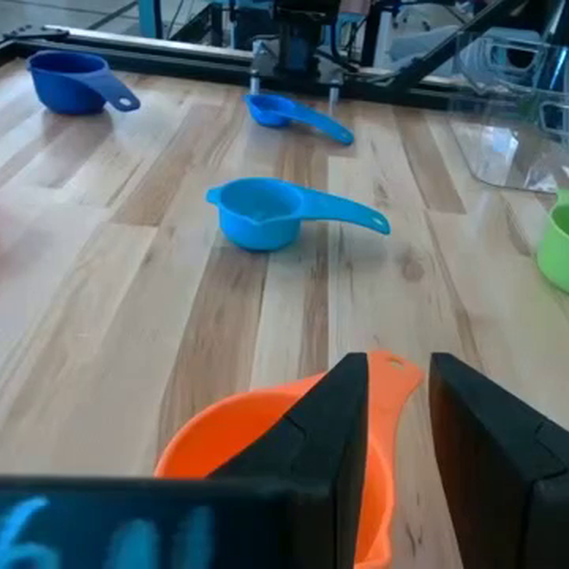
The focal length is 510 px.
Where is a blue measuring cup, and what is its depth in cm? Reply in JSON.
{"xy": [264, 206], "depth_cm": 40.5}
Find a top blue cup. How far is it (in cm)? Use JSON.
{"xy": [78, 86], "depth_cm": 51.6}
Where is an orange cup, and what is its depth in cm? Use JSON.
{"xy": [239, 418], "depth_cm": 22.1}
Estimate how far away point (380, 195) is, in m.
0.49
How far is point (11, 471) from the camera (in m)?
0.23
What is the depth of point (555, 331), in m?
0.36
